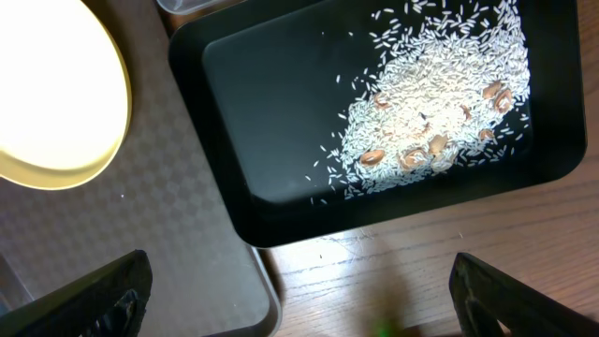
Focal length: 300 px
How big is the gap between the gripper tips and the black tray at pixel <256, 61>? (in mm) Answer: about 204 mm
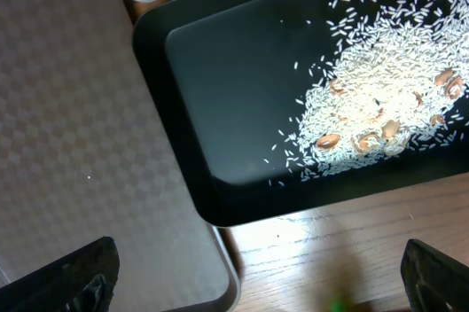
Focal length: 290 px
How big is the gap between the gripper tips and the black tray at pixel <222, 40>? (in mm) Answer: about 207 mm
